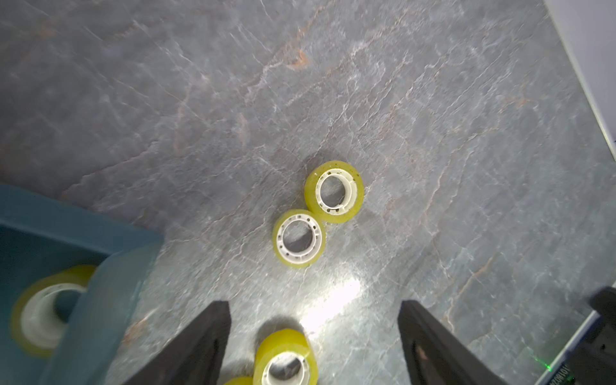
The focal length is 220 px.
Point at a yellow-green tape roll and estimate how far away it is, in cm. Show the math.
Location: (338, 170)
Endpoints: (304, 192), (364, 192)
Size in the image = 364 − 304 = 60 px
True size ≈ 4.9 cm
Distance from the camera = focal length × true size ÷ size in the image = 220 × 4.9 ÷ 60 = 18.0 cm
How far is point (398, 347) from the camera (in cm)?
20.1
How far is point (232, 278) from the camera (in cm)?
17.2
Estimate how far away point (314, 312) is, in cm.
18.5
